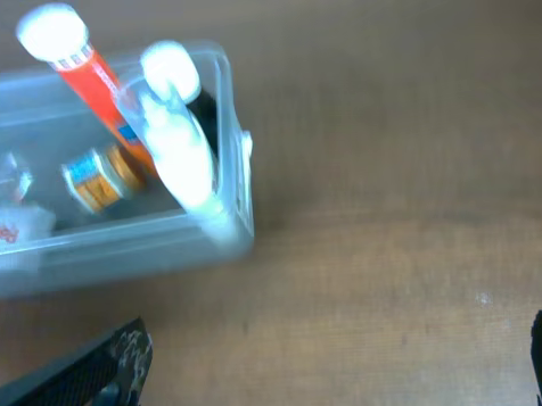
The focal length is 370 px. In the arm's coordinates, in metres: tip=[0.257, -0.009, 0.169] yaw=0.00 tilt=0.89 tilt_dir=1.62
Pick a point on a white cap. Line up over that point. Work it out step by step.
White cap: at (51, 32)
Spot straight below the gripper: (342, 369)
Gap right in the image ≈ -0.164 m
Gap up in the image ≈ 0.174 m
Image right, in the arm's axes = (cos(yaw), sin(yaw)) = (cos(0.00), sin(0.00)) = (1.000, 0.000)
Image up, in the arm's axes = (-sin(yaw), cos(yaw)) = (0.000, 1.000)
Move = gap right × image right + gap up × image up = -0.164 × (1.000, 0.000) + 0.174 × (0.000, 1.000) = (-0.164, 0.174) m
Goal = tip + move = (0.257, -0.009) + (-0.164, 0.174) = (0.093, 0.165) m
Distance to move = √((-0.164)² + 0.174²) = 0.239 m
Lined up before moving (within 0.02 m)? 0.239 ≥ 0.02, so no
